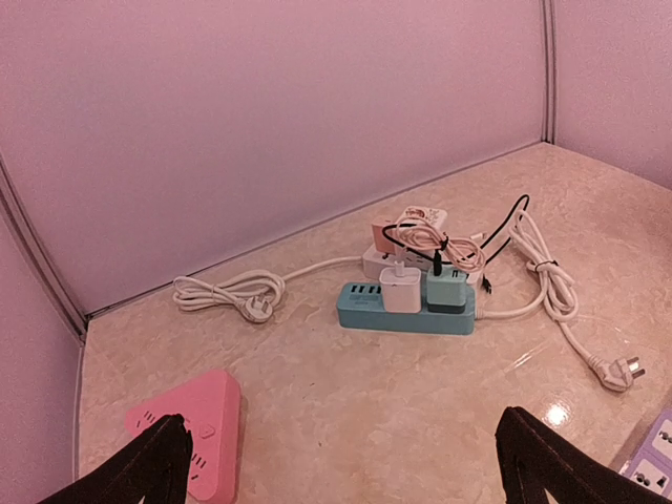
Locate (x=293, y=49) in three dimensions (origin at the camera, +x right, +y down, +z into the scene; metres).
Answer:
(-0.070, -0.323, 0.530)

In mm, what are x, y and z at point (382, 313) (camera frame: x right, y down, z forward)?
(51, 68, 407)

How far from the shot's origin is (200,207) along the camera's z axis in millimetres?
575

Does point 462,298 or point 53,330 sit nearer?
point 462,298

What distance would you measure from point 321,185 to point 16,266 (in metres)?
0.53

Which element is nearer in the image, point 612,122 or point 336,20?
point 336,20

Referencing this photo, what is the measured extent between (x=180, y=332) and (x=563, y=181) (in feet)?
2.48

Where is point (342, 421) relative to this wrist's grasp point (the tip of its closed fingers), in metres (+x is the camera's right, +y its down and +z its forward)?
(0.004, 0.111, 0.236)

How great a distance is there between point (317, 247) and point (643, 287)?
0.50m

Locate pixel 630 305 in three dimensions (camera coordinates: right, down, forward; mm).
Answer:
(371, 66, 364)

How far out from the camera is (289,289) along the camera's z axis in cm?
51.7

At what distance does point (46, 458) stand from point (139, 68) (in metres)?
0.53

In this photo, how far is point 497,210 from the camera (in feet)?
1.98

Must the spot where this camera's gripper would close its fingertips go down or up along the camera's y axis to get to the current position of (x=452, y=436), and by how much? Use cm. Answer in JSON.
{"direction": "down", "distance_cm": 11.4}

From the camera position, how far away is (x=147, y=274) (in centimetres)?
58.0

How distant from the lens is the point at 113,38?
398 mm

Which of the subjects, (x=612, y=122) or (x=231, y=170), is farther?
(x=612, y=122)

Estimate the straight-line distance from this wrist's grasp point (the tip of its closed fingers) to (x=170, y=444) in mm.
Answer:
47

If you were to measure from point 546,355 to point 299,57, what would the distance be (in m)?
0.55

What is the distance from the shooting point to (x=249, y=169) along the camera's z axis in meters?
0.59

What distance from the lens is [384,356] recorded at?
1.280ft

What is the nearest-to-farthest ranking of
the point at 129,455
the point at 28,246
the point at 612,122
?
the point at 129,455 → the point at 28,246 → the point at 612,122

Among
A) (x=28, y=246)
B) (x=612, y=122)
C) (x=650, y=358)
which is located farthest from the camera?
(x=612, y=122)

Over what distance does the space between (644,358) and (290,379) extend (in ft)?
1.30

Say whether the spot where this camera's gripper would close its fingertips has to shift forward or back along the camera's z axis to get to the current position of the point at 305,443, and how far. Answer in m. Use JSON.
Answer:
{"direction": "forward", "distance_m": 0.220}

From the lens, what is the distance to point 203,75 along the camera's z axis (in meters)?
0.49

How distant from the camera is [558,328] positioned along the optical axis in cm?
36.7
